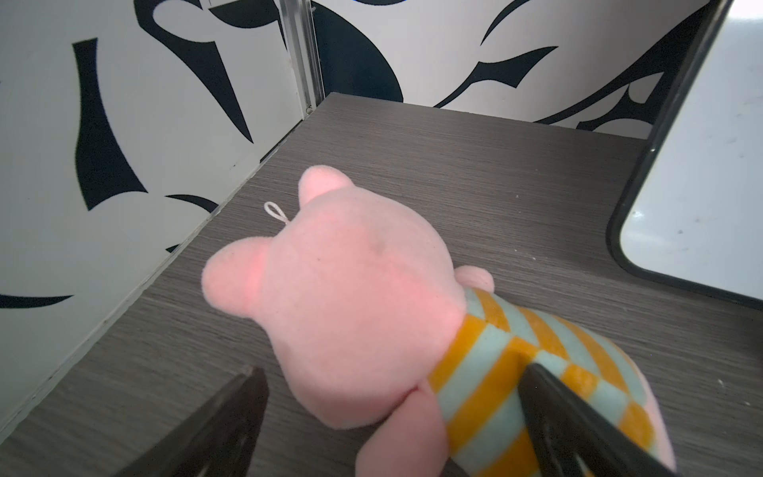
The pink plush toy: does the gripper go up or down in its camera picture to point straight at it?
Up.
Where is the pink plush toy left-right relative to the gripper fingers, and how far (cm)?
0.3 cm right.
